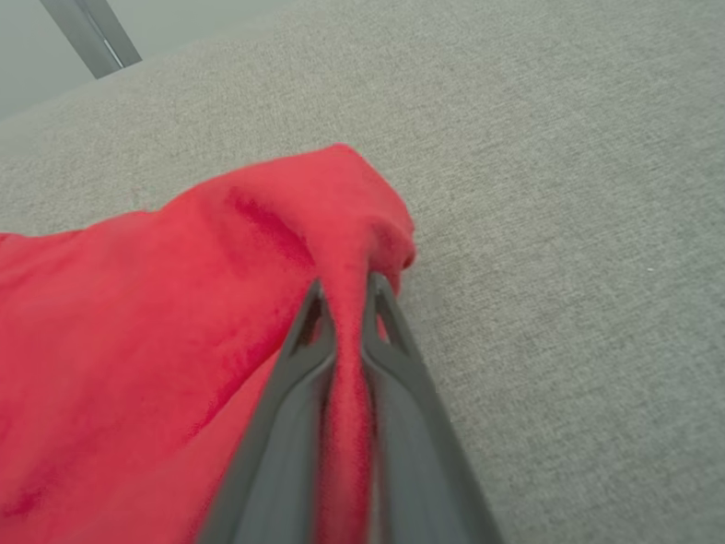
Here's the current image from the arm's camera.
Prompt: Taking depth into account, what's the distance between the surface at [673, 349] and the surface at [402, 96]?
A) 15cm
B) 7cm
Response: A)

Prompt: How far off is the surface at [402, 96] from whoever took this picture?
A) 109cm
B) 64cm
C) 21cm
D) 37cm
Response: C)

Prompt: Which is the closer of the two, the surface at [673, 349] or the surface at [591, 91]?
A) the surface at [591, 91]
B) the surface at [673, 349]
Response: B)

Prompt: What's the camera depth reading for the surface at [412, 190]?
A) 10cm
B) 31cm
C) 18cm
Response: C)

Prompt: Find the depth of the surface at [542, 448].
A) 12cm
B) 23cm
Response: A)

Prompt: So how far away from us is the surface at [682, 360] in this picture?
A) 7cm
B) 13cm
C) 4cm
Response: B)

Prompt: From this vantage point, how far off is the surface at [520, 426]?
A) 13cm
B) 9cm
Response: A)

